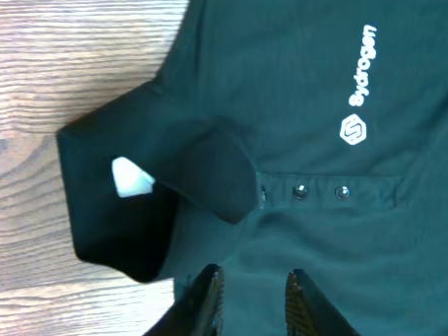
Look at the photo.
The logo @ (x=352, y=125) left of gripper?
Options: No | Yes
No
Would the gripper be moving away from the fabric @ (x=386, y=93) if it traveled left?
Options: Yes | No
Yes
